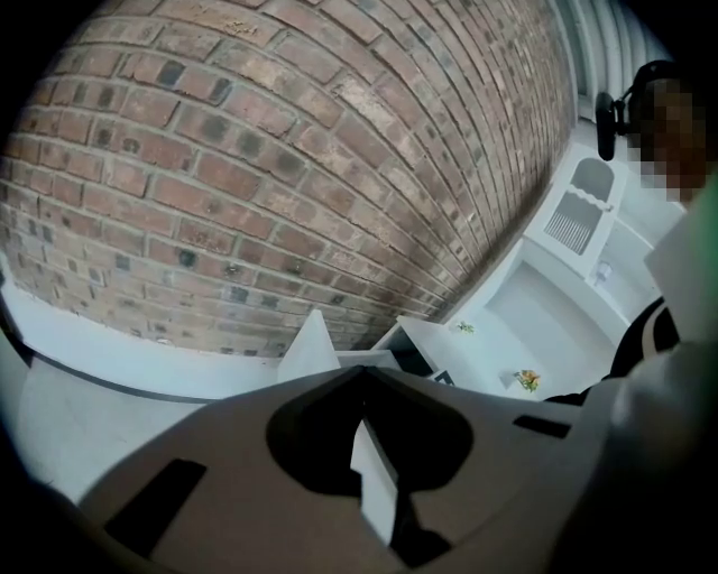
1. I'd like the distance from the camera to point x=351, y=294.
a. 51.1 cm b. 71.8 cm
a. 51.1 cm
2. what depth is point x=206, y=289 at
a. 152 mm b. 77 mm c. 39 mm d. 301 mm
d. 301 mm
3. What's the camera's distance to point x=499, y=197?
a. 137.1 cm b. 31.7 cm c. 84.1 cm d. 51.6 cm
d. 51.6 cm
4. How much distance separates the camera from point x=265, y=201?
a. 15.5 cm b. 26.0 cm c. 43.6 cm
b. 26.0 cm
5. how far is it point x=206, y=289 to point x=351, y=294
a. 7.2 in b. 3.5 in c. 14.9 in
c. 14.9 in
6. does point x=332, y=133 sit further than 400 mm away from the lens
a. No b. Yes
a. No
